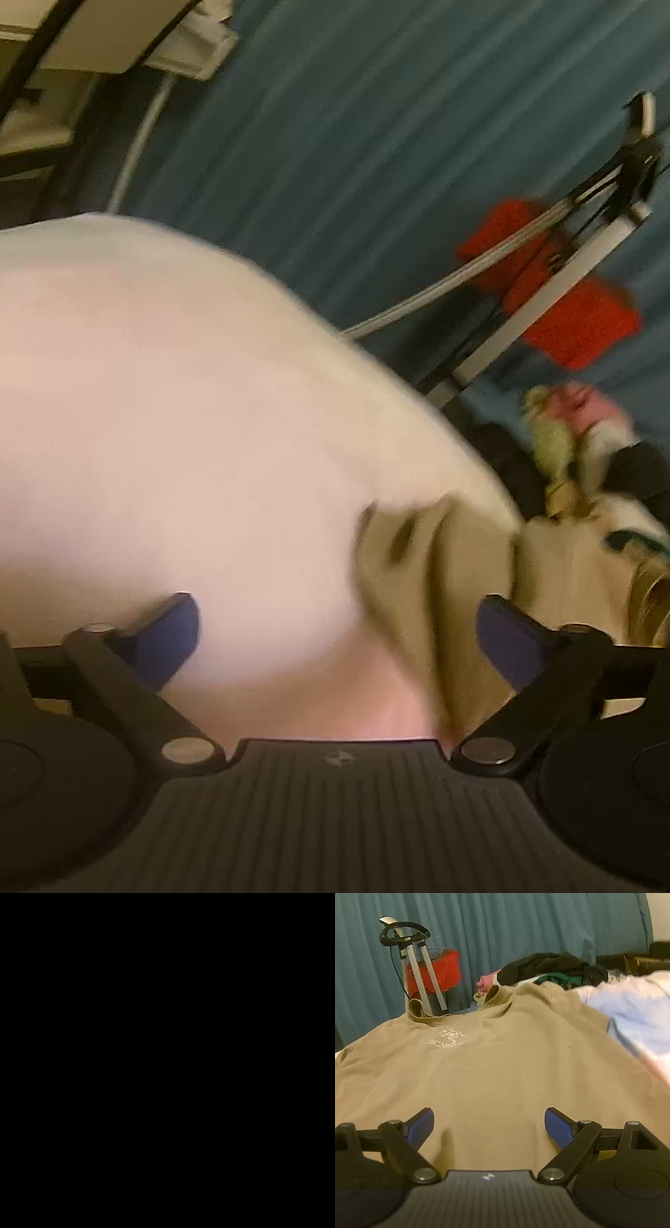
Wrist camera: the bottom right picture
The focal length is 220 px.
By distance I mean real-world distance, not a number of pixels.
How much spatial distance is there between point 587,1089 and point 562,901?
1.478m

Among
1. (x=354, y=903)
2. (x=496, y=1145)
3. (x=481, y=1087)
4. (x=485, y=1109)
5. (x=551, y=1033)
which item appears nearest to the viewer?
(x=496, y=1145)

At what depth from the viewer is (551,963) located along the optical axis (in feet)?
3.244

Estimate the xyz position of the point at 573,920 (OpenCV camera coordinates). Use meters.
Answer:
(0.487, -0.929, 1.191)

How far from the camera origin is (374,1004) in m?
1.354

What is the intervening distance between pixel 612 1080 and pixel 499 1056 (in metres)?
0.137

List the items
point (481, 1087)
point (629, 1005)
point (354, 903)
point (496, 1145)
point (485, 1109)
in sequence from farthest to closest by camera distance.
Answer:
point (354, 903), point (629, 1005), point (481, 1087), point (485, 1109), point (496, 1145)

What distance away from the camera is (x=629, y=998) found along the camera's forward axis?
0.369m

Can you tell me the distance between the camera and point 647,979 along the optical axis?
43.4 centimetres

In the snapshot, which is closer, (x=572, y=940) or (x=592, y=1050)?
(x=592, y=1050)

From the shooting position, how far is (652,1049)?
0.731ft

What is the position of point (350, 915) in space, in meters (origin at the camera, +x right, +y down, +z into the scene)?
(-1.100, -1.080, 1.041)

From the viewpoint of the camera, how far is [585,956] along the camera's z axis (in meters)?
1.280

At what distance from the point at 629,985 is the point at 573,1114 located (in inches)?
15.87

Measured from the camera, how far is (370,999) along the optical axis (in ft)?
4.379

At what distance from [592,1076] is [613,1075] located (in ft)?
0.076

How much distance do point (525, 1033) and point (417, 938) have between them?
90.7 cm

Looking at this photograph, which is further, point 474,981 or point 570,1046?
point 474,981

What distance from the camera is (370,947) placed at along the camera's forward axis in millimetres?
1184

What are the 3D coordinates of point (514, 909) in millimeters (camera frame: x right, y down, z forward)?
(95, -989, 1191)

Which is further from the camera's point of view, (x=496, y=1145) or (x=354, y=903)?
(x=354, y=903)

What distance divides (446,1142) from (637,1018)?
33.0 centimetres

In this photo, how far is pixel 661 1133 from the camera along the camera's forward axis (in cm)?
13.3
